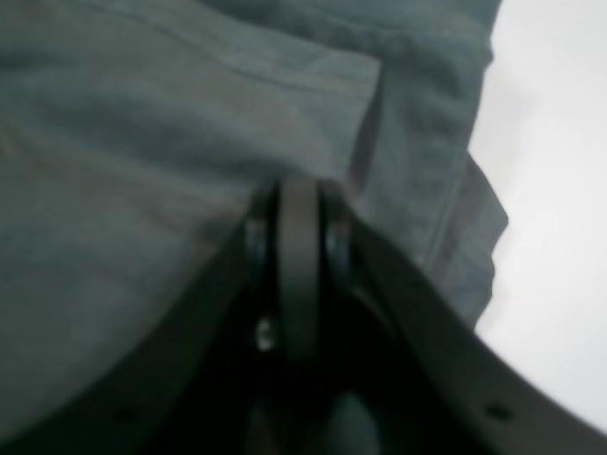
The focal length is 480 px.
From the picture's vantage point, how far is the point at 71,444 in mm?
50

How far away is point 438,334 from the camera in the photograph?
0.229 feet

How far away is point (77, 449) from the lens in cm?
5.0

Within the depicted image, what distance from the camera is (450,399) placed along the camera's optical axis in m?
0.058

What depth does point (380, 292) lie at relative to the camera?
7.9 cm

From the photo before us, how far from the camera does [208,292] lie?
80mm

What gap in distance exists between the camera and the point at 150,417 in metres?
0.055

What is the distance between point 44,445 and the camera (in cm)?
5.0

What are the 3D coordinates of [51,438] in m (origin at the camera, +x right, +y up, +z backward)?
(-0.027, -0.023, -0.051)

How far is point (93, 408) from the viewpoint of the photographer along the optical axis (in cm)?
5.7
